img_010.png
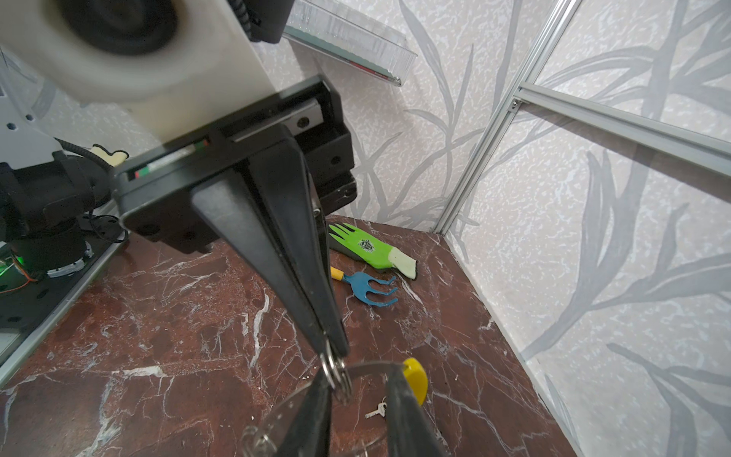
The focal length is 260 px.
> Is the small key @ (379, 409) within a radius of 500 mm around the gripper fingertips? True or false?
true
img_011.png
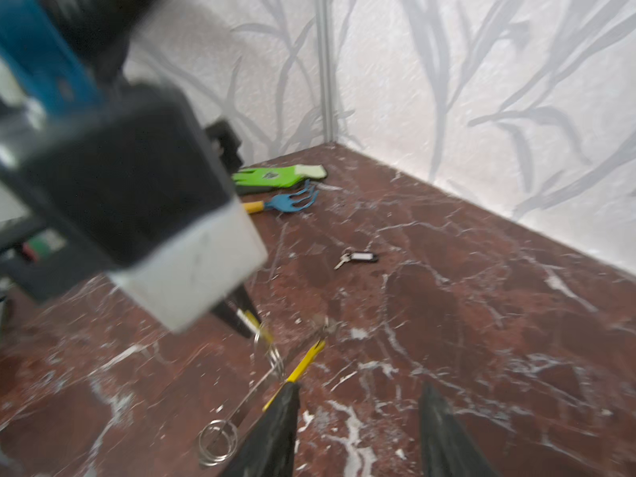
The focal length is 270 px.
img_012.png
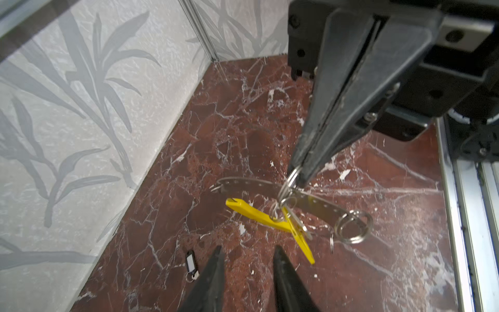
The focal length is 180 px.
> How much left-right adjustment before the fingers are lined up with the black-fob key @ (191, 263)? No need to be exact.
left 122 mm
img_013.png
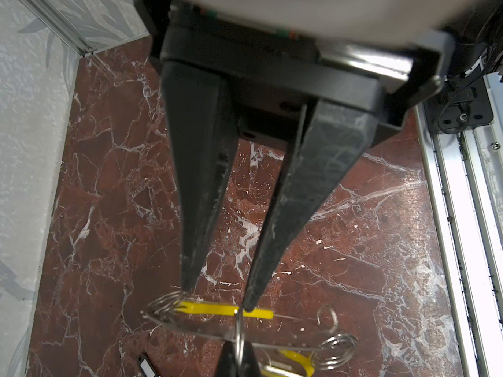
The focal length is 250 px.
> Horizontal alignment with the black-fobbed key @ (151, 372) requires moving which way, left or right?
left
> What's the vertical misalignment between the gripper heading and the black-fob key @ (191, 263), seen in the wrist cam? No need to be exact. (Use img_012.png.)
down 278 mm
